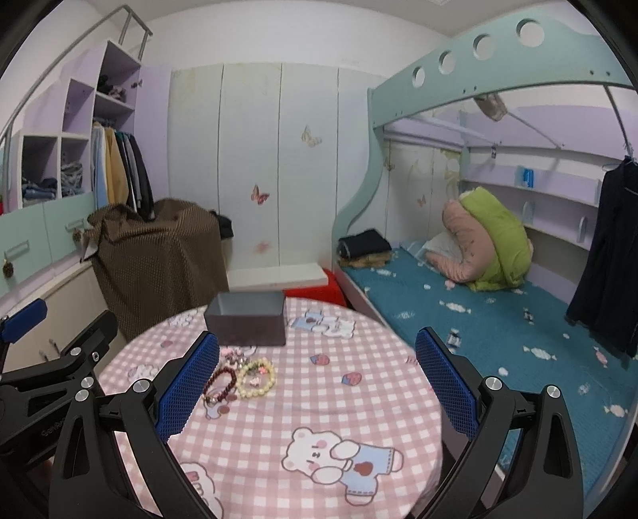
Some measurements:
From the lens, the surface at [418, 466] is about eight inches away.
Ranking the surface at [397, 132] and the surface at [136, 189] by depth, the farther comes out as the surface at [397, 132].
The surface at [170, 343] sits sixteen inches from the camera.
